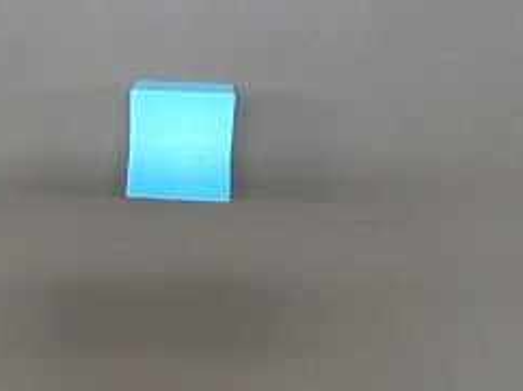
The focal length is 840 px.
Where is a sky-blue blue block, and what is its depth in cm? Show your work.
Location: (178, 122)
Edges: (178, 200), (183, 83)
Span in the image = √((183 - 178)² + (200 - 83)²) = 117 px
Real span ≈ 6.5 cm
Depth = focal length · real span / span in the image = 840 · 6.5 / 117 = 46.7 cm
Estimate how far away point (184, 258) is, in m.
0.53
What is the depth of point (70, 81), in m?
0.51
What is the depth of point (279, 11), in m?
0.50
